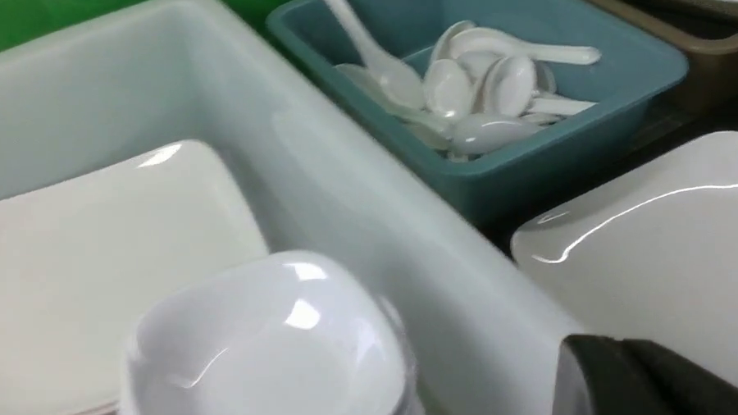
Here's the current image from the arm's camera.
large white square plate pixel:
[694, 248]
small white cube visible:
No.
